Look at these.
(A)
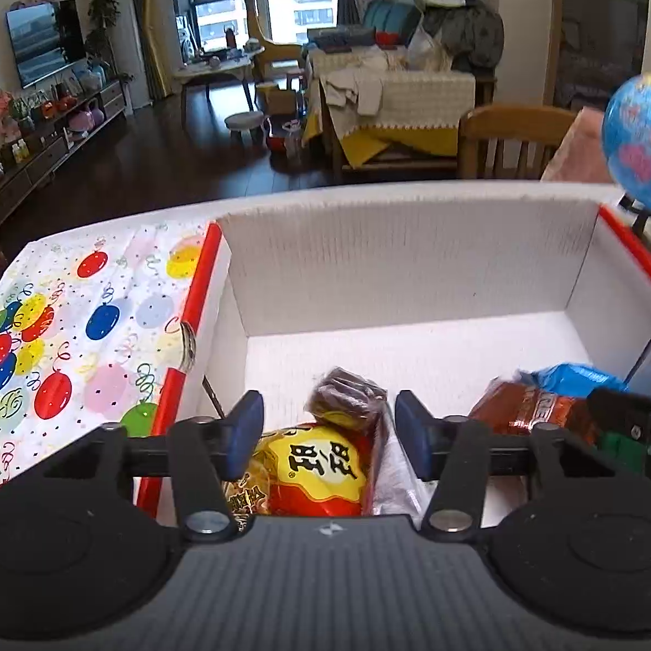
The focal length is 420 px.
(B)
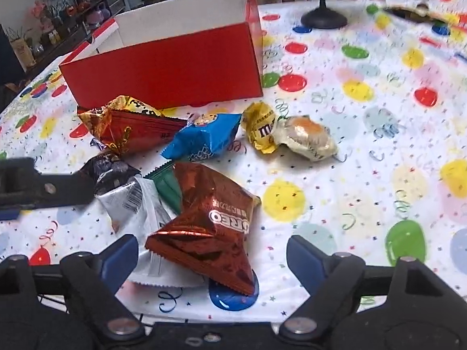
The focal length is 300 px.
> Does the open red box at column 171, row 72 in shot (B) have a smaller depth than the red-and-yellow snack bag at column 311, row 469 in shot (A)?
Nope
